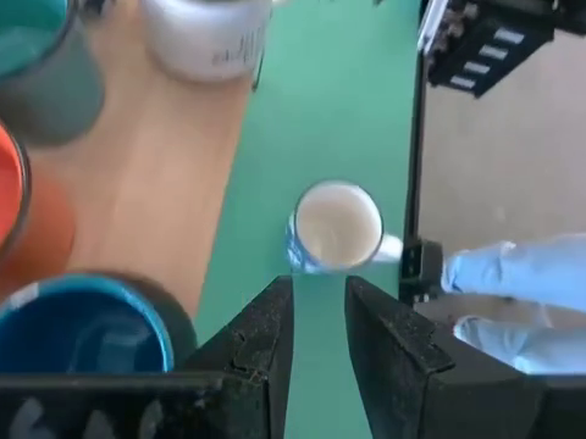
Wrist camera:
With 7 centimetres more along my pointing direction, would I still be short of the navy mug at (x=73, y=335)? Yes.
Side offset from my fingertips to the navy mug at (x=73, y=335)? 14.0 centimetres left.
